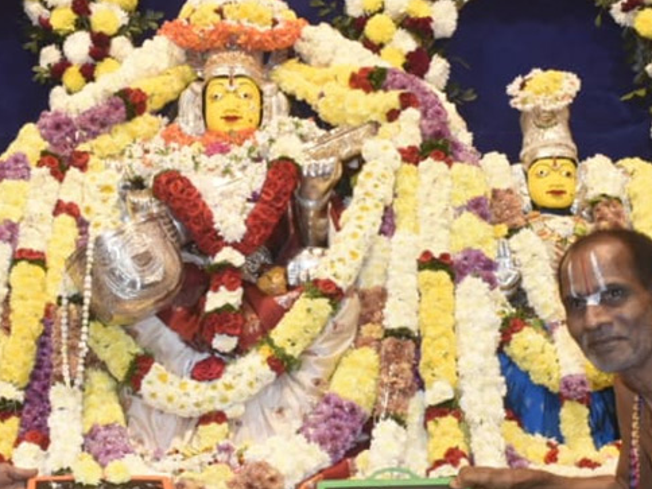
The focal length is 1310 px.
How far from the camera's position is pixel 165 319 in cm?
568

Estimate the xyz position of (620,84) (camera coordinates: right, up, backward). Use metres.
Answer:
(1.50, 0.83, -6.97)

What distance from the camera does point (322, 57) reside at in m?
6.52

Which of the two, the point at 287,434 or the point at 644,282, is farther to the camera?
the point at 287,434

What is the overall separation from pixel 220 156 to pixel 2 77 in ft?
6.07

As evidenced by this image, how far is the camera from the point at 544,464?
17.6ft

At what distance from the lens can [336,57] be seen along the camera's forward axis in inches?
256

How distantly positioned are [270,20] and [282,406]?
1.86 m

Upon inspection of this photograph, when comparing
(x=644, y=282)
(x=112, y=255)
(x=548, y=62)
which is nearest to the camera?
(x=644, y=282)

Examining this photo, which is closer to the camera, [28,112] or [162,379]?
[162,379]

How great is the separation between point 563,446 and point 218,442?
145cm

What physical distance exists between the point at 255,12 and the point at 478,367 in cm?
198

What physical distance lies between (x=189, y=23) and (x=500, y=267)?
186 cm

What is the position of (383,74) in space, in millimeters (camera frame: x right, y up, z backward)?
(266, 809, -6312)

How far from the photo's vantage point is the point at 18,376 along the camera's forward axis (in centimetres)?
555

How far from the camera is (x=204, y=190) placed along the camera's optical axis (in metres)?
5.77

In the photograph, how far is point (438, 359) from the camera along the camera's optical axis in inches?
217

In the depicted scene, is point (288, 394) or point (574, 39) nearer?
point (288, 394)

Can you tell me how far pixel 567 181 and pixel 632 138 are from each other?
0.78 m

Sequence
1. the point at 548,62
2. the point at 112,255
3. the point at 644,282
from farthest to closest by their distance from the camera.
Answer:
the point at 548,62
the point at 112,255
the point at 644,282

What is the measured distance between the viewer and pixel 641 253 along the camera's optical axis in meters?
3.32

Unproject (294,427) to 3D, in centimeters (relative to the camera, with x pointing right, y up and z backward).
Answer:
(-14, -77, -548)

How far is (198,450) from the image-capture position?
5383 millimetres
